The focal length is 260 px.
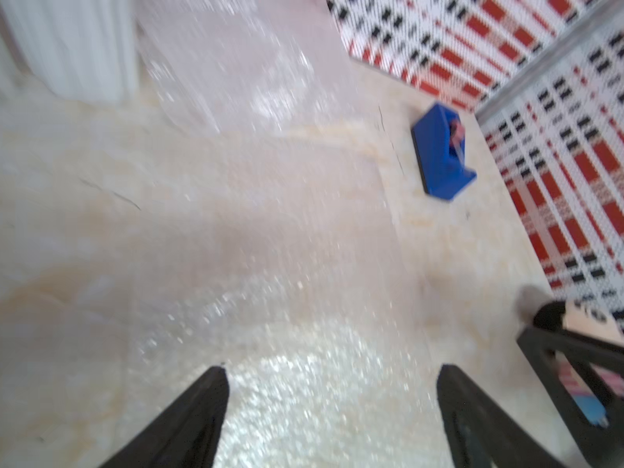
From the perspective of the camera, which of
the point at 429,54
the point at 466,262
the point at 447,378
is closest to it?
the point at 447,378

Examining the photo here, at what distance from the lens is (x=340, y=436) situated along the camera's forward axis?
23.9cm

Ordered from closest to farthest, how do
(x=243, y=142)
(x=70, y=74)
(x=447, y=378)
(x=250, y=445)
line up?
(x=447, y=378) < (x=250, y=445) < (x=70, y=74) < (x=243, y=142)

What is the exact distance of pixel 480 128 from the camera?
72.8 cm

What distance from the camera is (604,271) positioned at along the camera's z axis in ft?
1.638

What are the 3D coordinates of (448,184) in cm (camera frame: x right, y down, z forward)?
(22.3, -7.6, 41.2)

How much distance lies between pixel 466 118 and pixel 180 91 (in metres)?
0.669

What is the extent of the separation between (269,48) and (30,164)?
0.778 feet

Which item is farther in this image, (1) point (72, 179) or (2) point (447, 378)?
(1) point (72, 179)

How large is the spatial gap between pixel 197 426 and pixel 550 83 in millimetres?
881

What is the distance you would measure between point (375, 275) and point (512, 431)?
0.874 feet

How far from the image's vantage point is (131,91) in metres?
0.274

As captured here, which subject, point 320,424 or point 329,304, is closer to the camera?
point 320,424

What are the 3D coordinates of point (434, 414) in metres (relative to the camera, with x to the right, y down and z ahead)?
(0.139, 0.191, 0.289)

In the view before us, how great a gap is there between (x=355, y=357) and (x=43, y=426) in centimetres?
23.3

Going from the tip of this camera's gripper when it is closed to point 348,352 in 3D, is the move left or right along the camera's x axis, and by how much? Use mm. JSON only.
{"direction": "right", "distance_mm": 31}

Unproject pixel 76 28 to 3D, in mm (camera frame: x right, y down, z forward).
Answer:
(-172, -142, 204)

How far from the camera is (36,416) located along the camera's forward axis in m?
0.174

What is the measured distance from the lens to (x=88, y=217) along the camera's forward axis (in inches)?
8.86

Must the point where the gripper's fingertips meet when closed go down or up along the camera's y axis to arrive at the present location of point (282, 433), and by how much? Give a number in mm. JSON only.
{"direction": "down", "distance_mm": 107}

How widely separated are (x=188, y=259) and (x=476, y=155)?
2.097 ft

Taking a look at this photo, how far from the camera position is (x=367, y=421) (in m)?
0.255

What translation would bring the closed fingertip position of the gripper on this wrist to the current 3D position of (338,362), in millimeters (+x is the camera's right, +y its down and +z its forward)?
(21, 72, 169)

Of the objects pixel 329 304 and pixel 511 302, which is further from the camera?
pixel 511 302

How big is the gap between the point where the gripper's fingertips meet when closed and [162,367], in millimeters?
170

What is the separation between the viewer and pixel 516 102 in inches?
25.46

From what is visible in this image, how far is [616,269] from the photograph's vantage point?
485mm
